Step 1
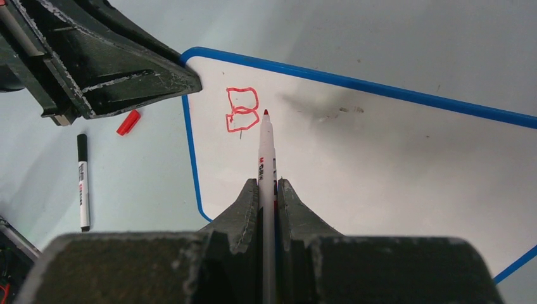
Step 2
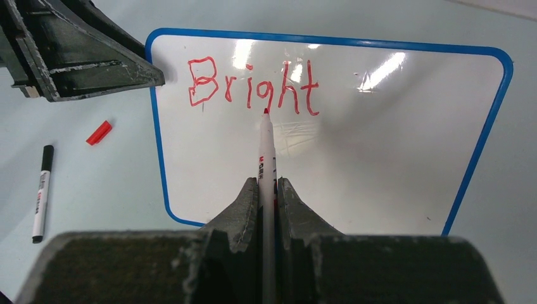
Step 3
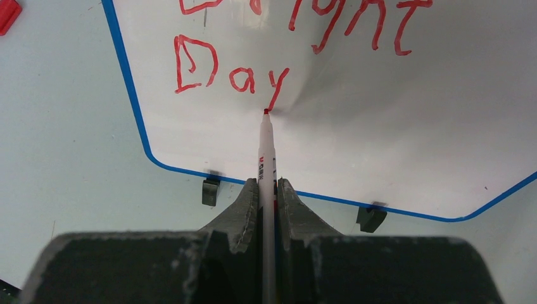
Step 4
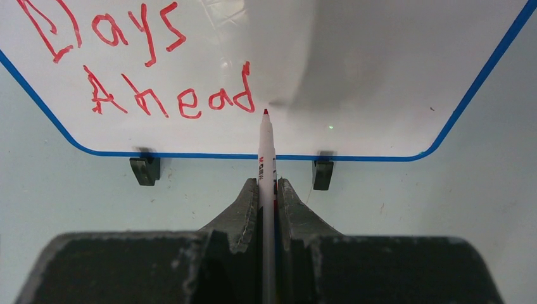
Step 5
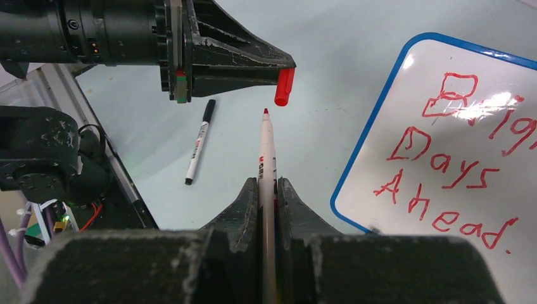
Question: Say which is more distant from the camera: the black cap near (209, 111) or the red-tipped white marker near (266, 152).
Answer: the black cap

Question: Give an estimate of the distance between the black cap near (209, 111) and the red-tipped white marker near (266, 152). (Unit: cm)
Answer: 29.9 centimeters

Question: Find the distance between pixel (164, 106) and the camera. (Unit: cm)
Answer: 44.1 centimeters

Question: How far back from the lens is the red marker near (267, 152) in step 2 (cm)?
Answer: 14.5 centimeters

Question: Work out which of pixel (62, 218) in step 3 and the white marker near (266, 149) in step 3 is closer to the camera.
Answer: the white marker near (266, 149) in step 3

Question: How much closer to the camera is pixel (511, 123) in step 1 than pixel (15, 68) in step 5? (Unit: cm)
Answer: 3.8 centimeters

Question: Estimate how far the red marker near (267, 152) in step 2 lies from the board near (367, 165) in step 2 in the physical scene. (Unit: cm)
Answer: 12.9 centimeters

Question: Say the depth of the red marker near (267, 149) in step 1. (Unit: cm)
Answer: 14.3 centimeters

